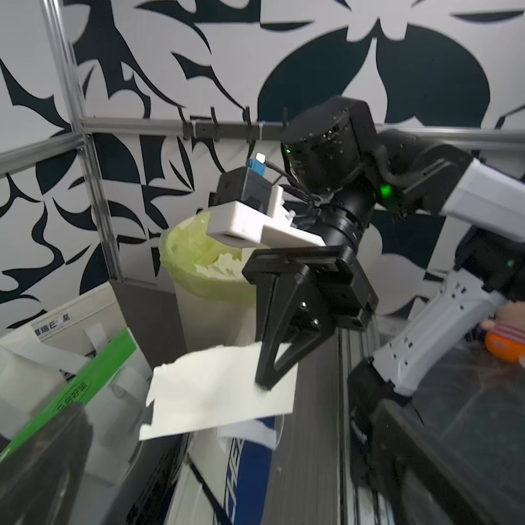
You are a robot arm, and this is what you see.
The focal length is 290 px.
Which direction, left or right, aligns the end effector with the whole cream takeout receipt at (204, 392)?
Left.
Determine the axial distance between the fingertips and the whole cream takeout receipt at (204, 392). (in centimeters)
8.0 cm.
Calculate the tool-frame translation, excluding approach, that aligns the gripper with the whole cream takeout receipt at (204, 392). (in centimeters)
Left: 1.5 cm, then down: 8.7 cm.
